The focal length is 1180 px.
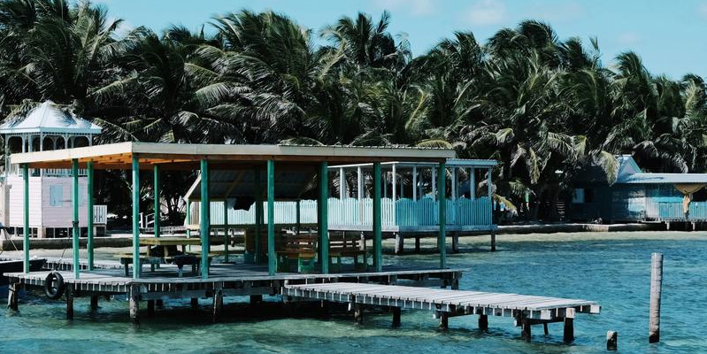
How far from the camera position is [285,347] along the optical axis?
22.1 meters

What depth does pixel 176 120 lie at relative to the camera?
171 ft

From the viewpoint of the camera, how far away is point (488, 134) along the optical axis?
216ft

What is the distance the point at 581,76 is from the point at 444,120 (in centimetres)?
1498

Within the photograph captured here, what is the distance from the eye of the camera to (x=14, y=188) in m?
44.9

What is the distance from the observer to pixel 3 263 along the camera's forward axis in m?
29.6

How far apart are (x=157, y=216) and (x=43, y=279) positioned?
20.1ft

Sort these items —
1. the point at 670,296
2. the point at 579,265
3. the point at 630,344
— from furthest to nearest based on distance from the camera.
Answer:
the point at 579,265, the point at 670,296, the point at 630,344

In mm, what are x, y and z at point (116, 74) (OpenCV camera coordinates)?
(-10710, -4620, 52537)

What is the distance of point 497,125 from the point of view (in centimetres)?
6741

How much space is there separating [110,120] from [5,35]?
6.42m

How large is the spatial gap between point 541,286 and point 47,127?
19122 millimetres

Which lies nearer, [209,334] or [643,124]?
[209,334]

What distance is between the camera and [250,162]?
25.6 metres

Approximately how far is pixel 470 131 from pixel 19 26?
25875 millimetres

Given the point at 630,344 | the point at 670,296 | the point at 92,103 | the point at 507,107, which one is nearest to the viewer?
the point at 630,344

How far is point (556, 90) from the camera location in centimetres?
7179

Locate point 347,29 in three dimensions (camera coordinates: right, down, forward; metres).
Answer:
(-0.39, -9.14, 73.17)

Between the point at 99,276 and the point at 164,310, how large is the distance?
2.09 m

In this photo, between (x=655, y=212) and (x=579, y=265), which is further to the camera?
(x=655, y=212)

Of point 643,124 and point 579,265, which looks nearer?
point 579,265

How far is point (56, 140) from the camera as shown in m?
44.2

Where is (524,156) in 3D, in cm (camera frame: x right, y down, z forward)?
(953, -118, 6728)
